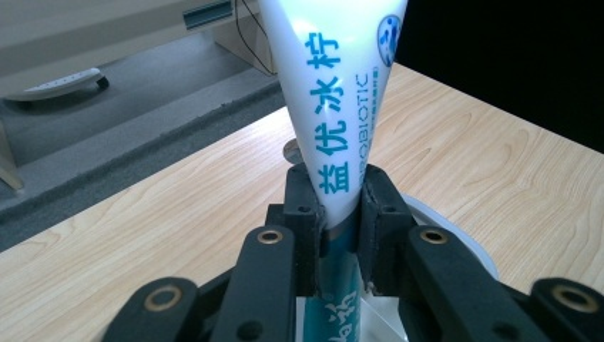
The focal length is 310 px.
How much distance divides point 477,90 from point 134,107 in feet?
4.76

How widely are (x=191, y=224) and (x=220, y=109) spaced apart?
1210mm

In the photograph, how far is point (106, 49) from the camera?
3.551 feet

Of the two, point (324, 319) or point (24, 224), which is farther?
point (24, 224)

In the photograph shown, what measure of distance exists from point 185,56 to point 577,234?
6.225ft

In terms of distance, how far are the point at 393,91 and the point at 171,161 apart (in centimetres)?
100.9

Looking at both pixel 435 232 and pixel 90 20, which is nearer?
pixel 435 232

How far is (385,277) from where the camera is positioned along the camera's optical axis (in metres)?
0.08

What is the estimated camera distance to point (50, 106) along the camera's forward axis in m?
1.46

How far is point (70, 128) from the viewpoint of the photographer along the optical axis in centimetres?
134.6

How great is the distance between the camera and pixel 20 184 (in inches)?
43.57

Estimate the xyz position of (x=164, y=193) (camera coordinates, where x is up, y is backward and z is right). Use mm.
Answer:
(-23, -326, -146)

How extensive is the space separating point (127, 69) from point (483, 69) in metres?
1.71

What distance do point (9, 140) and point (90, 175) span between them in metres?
0.48

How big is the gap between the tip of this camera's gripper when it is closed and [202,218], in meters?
0.22

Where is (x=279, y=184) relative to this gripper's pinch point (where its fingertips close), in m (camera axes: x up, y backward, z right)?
(-0.007, -0.217, -0.033)

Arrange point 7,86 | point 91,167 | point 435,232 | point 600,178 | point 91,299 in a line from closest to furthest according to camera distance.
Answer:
1. point 435,232
2. point 91,299
3. point 600,178
4. point 7,86
5. point 91,167

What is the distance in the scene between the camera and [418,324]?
6.8 centimetres

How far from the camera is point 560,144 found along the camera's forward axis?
36.5 cm

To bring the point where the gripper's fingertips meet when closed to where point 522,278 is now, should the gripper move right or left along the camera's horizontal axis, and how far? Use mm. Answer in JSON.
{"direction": "right", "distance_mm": 174}

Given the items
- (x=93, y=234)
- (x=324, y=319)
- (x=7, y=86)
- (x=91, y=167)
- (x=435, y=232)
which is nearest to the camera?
(x=435, y=232)

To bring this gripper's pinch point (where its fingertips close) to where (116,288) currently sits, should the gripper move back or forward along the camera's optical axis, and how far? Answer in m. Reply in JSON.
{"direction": "forward", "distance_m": 0.144}

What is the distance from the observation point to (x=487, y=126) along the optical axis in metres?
0.39

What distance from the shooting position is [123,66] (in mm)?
1709

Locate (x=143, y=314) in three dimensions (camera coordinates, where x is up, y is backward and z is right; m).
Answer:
(-0.025, -0.054, -0.028)

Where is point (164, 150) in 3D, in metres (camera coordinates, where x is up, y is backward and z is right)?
(0.086, -1.266, -0.566)

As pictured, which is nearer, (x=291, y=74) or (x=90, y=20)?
(x=291, y=74)
